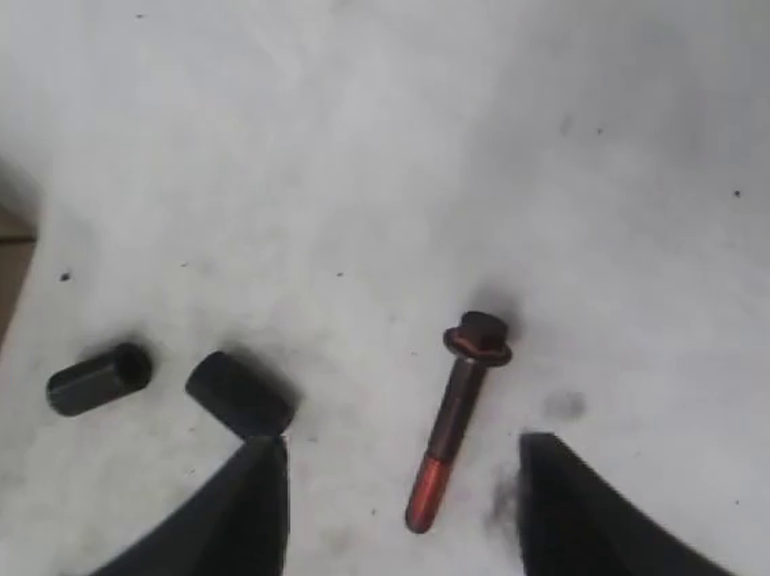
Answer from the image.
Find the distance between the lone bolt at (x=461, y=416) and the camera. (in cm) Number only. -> 19.1
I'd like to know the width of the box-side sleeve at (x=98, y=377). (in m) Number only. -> 0.017
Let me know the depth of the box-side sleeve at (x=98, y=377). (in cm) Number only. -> 22.4
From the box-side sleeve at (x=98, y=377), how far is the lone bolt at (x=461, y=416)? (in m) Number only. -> 0.123
